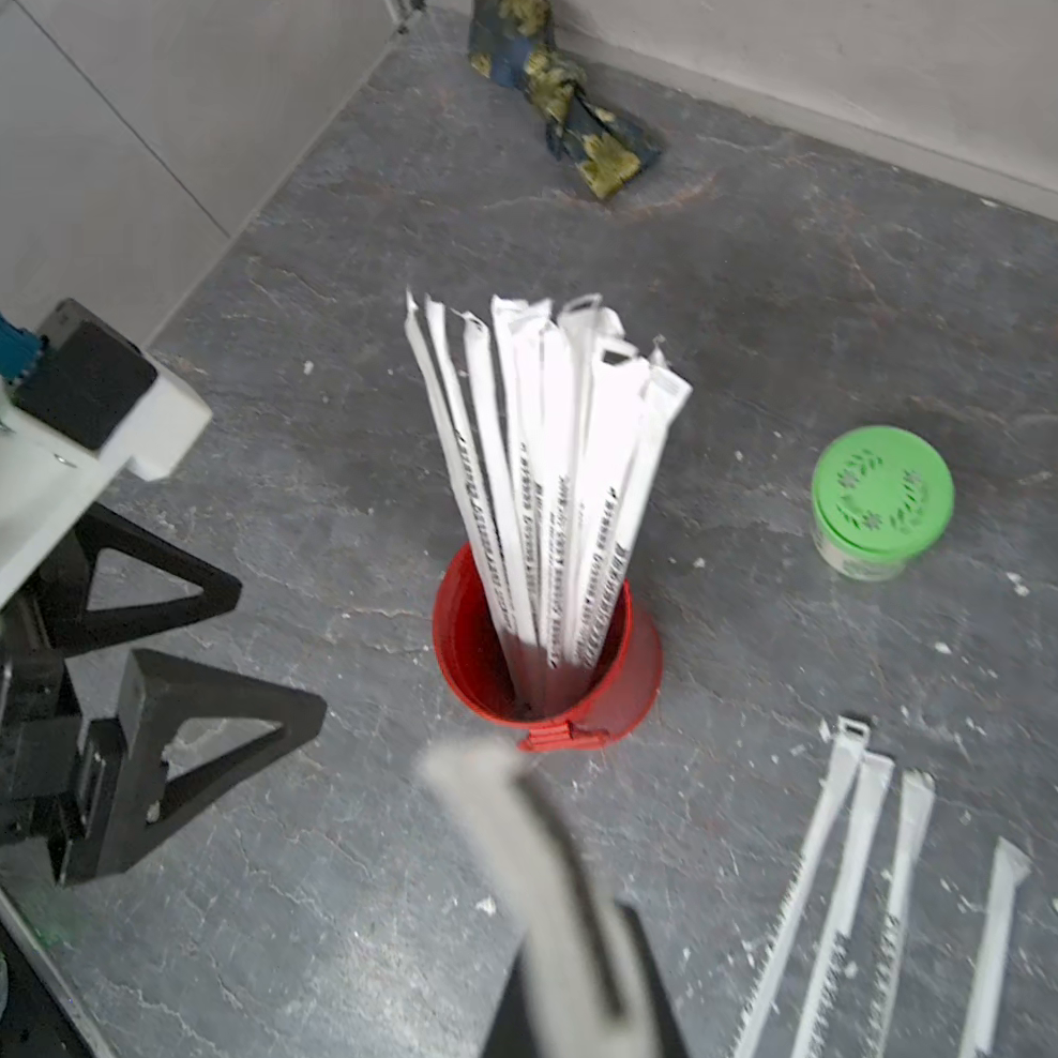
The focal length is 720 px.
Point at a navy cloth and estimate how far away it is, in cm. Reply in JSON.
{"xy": [561, 91], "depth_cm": 52.2}
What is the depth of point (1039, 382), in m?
0.418
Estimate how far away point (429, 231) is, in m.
0.562
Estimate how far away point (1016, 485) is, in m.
0.403
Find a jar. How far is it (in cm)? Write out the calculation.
Location: (885, 492)
Endpoints: (812, 503), (953, 503)
Apparent size = 953 - 812 = 141 px
Physical size ≈ 6.8 cm
Depth = focal length * physical size / apparent size = 720 * 6.8 / 141 = 34.7 cm
